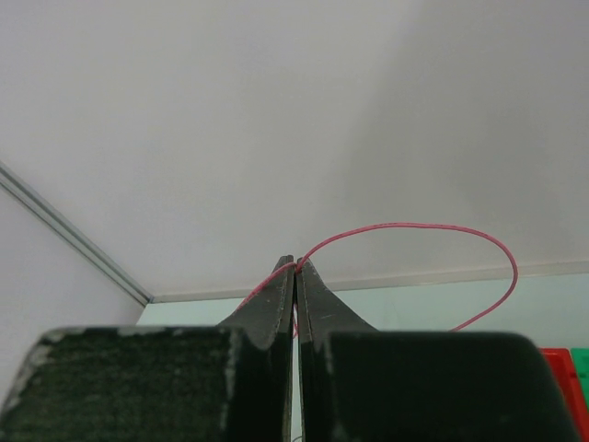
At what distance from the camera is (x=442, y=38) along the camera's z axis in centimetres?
41.5

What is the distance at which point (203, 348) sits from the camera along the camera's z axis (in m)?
0.033

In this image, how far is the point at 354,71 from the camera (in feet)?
1.517

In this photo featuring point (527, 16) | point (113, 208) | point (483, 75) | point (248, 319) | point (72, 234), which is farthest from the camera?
point (72, 234)

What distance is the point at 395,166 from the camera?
1.807ft

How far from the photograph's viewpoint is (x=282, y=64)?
1.560 feet

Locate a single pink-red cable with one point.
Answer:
[416,226]

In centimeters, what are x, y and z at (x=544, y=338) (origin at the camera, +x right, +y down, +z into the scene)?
(37.8, 17.7, 54.8)

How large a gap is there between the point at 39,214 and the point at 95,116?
356mm

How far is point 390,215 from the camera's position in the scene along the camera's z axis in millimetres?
624

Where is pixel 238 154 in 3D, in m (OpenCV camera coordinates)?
(-0.099, -0.114, 0.595)

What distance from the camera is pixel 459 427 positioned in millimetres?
29

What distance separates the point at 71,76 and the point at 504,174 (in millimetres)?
675

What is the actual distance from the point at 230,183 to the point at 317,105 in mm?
225

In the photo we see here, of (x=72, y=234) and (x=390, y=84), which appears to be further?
(x=72, y=234)

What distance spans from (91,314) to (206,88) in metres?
0.686

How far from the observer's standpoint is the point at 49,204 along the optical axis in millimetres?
806
